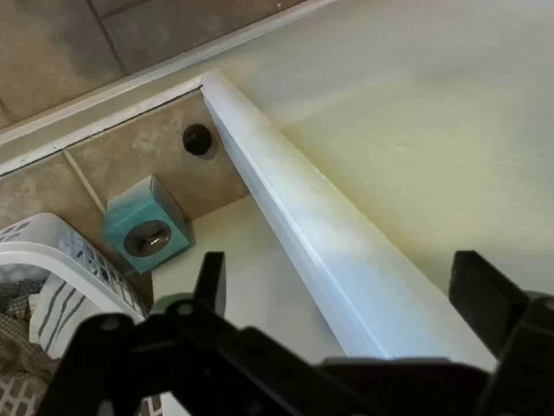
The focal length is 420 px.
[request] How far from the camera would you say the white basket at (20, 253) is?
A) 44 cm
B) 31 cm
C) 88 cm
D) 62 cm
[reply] D
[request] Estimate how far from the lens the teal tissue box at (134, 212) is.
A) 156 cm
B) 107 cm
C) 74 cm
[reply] C
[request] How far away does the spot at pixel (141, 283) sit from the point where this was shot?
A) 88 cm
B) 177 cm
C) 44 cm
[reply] A
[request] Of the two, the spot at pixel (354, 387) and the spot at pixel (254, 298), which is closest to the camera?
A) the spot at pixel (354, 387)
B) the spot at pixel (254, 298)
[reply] A
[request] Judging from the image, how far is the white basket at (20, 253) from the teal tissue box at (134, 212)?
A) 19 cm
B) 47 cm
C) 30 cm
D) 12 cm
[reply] A
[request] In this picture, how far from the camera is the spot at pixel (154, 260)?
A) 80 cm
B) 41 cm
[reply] A
